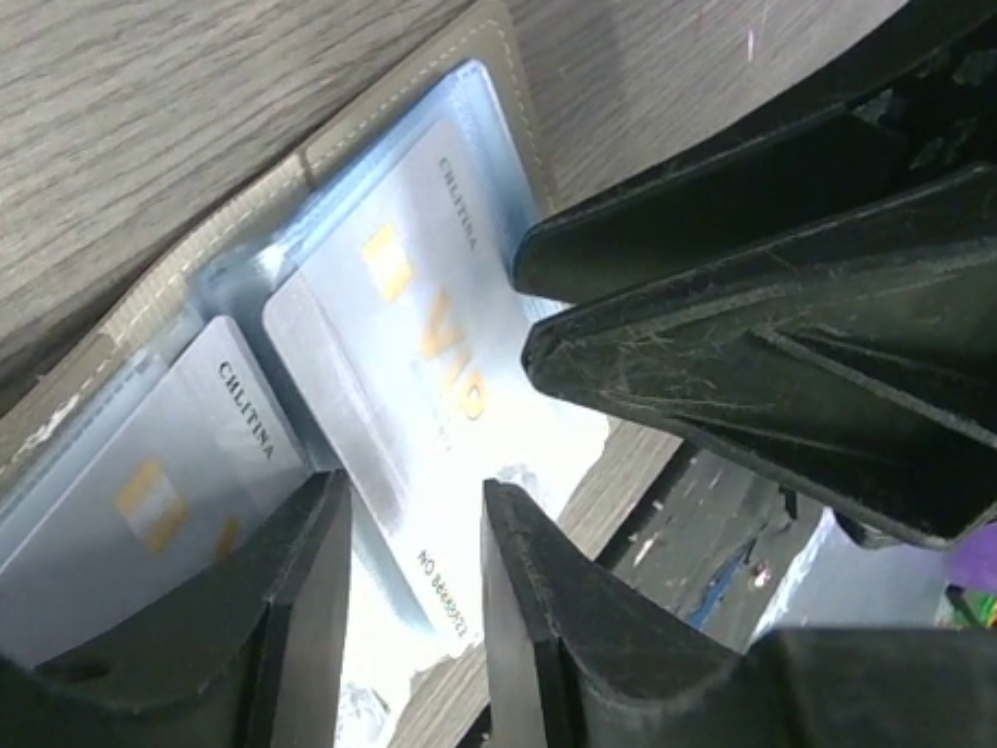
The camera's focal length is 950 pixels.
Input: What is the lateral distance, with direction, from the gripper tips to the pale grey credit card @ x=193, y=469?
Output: Should be 29 mm to the left.
